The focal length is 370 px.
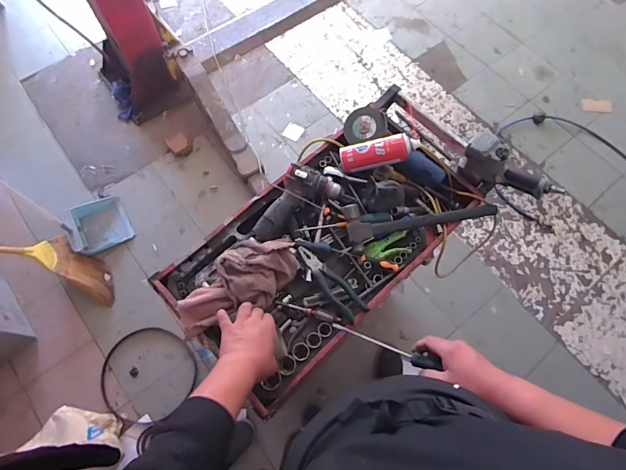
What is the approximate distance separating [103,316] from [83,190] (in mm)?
630

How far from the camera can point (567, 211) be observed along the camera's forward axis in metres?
1.812

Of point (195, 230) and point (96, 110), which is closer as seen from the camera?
point (195, 230)

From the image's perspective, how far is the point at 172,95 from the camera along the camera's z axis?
1953 mm

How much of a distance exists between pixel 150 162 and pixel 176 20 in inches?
37.24

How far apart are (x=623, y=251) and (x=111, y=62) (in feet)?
8.670

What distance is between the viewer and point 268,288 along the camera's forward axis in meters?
0.790

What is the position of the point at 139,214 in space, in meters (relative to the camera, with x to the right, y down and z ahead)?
(-0.809, -0.094, 1.746)

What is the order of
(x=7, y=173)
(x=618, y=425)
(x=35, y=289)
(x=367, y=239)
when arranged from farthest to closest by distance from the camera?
1. (x=7, y=173)
2. (x=35, y=289)
3. (x=367, y=239)
4. (x=618, y=425)

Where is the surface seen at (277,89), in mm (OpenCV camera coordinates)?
(-195, -796, 2047)

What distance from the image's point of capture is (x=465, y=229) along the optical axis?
176.5 cm

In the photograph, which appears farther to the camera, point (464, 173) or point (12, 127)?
point (12, 127)

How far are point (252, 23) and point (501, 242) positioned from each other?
1800 mm

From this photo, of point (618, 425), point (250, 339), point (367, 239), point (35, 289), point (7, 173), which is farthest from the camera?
point (7, 173)

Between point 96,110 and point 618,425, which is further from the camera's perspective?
point 96,110

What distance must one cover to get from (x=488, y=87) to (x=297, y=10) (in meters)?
1.170

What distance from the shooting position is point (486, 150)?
0.827 meters

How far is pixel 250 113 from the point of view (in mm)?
1986

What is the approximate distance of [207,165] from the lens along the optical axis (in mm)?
1840

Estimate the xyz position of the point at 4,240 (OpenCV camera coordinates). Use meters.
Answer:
(-1.351, 0.026, 1.638)

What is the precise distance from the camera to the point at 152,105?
75.95 inches

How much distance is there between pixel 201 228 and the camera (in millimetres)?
1734

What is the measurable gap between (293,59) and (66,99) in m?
1.224
